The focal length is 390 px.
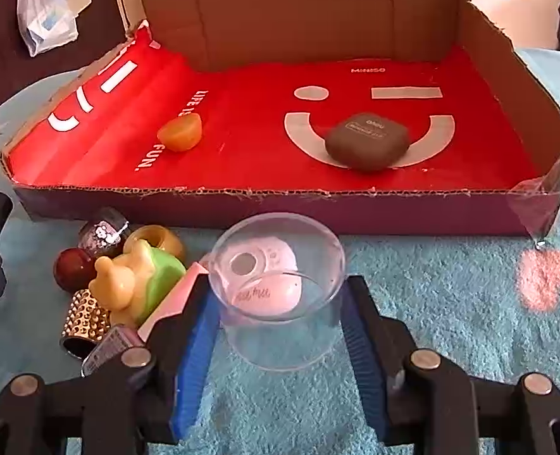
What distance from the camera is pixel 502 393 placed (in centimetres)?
7.0

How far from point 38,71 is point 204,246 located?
113.4 centimetres

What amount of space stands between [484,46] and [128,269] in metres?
0.297

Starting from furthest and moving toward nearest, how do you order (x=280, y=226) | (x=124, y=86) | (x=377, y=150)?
(x=124, y=86) → (x=377, y=150) → (x=280, y=226)

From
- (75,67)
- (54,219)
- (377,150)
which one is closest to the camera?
(377,150)

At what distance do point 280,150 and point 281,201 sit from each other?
0.321 feet

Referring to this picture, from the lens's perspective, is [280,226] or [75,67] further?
[75,67]

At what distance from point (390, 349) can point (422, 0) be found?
35.9 centimetres

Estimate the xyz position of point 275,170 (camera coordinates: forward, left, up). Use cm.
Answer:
(25.9, 0.3, 3.8)

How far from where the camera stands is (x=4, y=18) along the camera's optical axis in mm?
779

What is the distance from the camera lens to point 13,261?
232mm

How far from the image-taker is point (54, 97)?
0.898 feet

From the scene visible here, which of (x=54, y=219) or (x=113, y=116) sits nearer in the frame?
(x=54, y=219)

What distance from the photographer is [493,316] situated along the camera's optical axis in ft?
0.519

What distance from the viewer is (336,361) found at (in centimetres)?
16.0

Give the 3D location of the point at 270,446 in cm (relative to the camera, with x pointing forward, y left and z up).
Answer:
(13.6, 0.4, -8.7)

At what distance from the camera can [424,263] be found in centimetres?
18.8

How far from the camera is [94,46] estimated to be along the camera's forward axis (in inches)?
47.65

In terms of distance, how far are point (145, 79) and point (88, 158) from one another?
0.419 feet

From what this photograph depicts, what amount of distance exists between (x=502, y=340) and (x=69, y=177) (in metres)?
0.301

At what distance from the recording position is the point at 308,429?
139 millimetres

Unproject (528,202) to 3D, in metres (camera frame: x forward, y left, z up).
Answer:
(0.158, -0.118, 0.009)
